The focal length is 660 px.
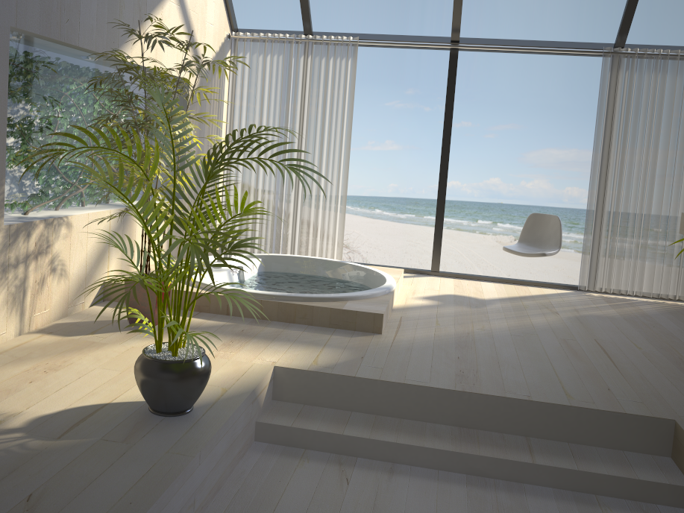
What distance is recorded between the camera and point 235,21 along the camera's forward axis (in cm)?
602

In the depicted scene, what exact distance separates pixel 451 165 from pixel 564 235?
122 inches

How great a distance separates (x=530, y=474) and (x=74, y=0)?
3336mm

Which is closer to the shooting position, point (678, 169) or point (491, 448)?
point (491, 448)

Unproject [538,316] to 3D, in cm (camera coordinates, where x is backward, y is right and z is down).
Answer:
(-480, 141, 42)

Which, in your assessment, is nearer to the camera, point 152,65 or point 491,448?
point 491,448

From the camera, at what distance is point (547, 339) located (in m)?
4.19

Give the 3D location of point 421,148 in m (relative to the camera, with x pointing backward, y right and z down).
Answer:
(-15.98, 1.94, -2.63)

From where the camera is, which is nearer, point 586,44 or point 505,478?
point 505,478

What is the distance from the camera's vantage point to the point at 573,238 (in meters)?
15.5

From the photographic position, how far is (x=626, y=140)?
5542 millimetres

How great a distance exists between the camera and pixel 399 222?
1629 cm

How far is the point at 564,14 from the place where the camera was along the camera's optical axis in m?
14.9

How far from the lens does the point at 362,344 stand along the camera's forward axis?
3.76 m

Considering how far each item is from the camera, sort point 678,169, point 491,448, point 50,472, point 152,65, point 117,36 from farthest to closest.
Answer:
point 678,169 → point 152,65 → point 117,36 → point 491,448 → point 50,472

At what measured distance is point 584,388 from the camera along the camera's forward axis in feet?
10.9

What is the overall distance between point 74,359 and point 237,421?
3.11 feet

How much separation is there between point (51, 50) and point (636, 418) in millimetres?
3455

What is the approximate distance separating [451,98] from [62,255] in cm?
361

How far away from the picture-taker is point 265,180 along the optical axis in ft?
20.0

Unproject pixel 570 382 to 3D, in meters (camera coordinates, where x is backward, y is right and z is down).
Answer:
(-3.40, 1.15, 0.63)

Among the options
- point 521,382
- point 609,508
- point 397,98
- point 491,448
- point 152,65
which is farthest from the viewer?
point 397,98

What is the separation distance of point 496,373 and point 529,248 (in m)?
2.33
